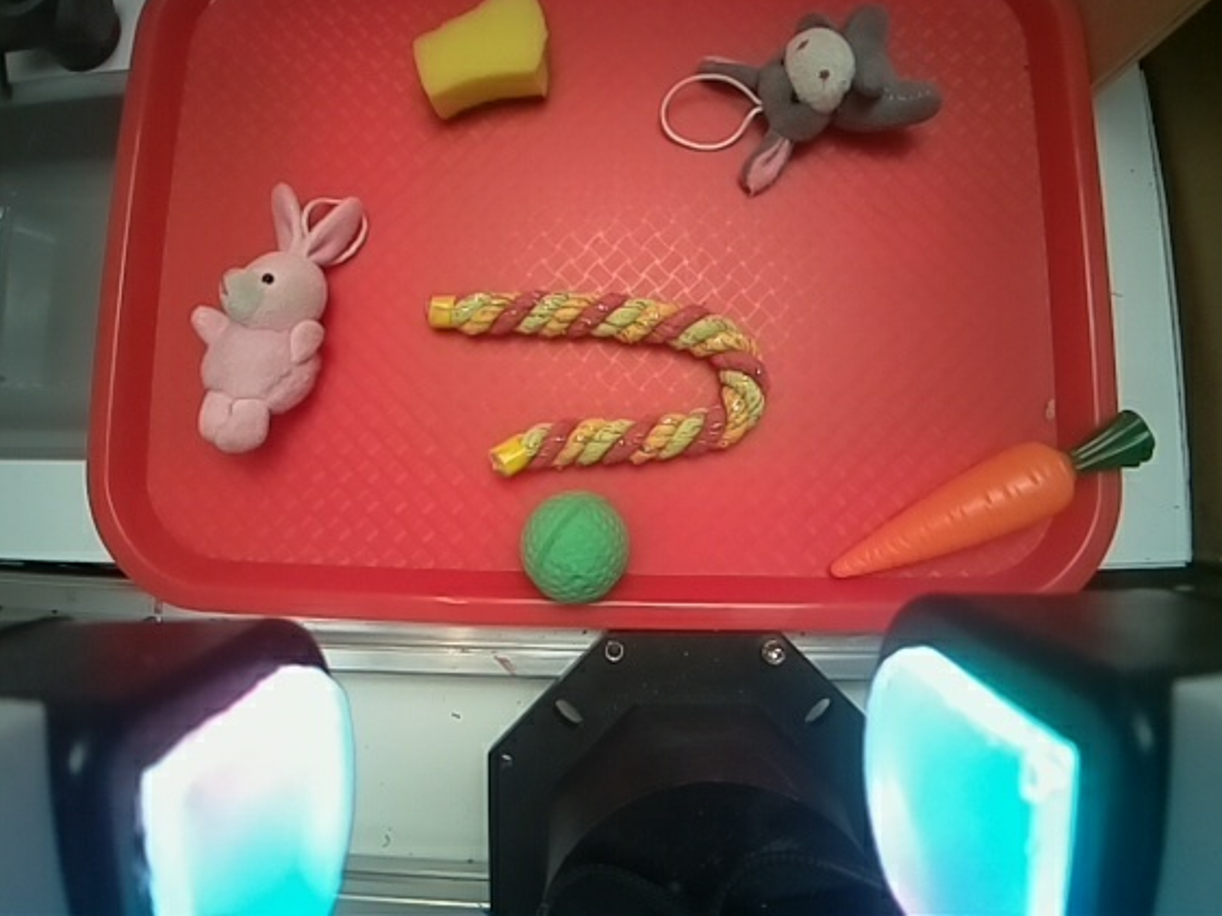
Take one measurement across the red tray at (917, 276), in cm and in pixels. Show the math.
Real size ≈ 41.2 cm
Edges: (107, 266), (1103, 266)
Size in the image = 1103 − 107 = 996 px
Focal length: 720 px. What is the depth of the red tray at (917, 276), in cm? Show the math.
Depth = focal length × real size ÷ size in the image = 720 × 41.2 ÷ 996 = 29.8 cm
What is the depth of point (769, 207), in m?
0.30
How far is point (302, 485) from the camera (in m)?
0.29
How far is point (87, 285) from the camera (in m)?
0.31
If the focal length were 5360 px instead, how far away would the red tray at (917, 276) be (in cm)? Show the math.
Depth = focal length × real size ÷ size in the image = 5360 × 41.2 ÷ 996 = 221.7 cm
